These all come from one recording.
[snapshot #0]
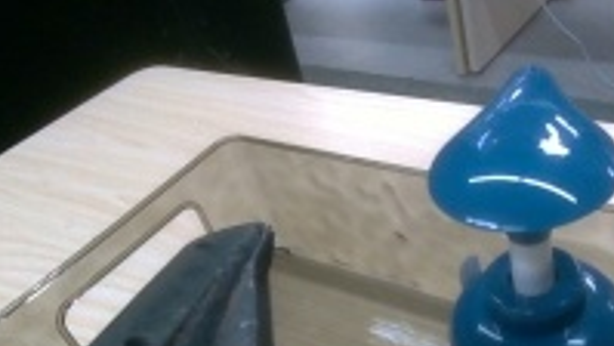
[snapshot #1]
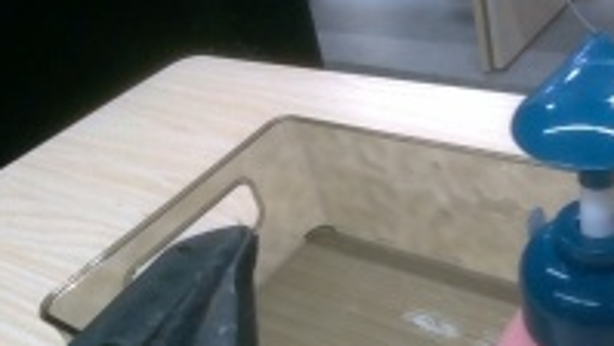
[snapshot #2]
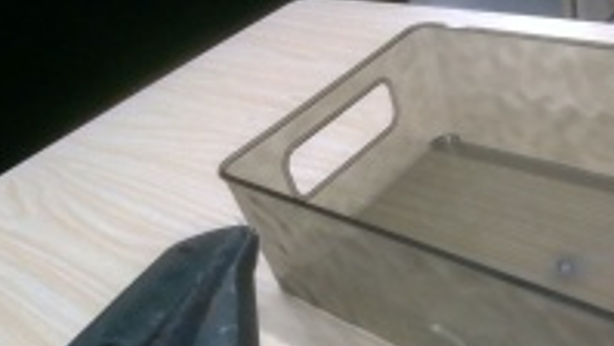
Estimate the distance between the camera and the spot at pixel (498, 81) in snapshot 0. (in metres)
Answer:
around 1.80 meters
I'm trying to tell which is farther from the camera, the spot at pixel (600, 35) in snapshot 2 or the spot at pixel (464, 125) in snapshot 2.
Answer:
the spot at pixel (600, 35) in snapshot 2
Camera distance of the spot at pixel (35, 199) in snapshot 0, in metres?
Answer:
around 0.52 meters
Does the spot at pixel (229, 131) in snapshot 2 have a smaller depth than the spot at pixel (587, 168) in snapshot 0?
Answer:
no
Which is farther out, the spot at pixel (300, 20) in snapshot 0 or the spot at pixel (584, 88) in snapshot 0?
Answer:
the spot at pixel (300, 20) in snapshot 0
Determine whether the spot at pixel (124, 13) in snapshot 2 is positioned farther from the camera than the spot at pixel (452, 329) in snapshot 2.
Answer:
yes
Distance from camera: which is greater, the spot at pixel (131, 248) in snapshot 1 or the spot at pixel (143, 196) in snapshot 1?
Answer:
the spot at pixel (143, 196) in snapshot 1
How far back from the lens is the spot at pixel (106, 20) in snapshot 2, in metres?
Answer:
around 1.19 meters
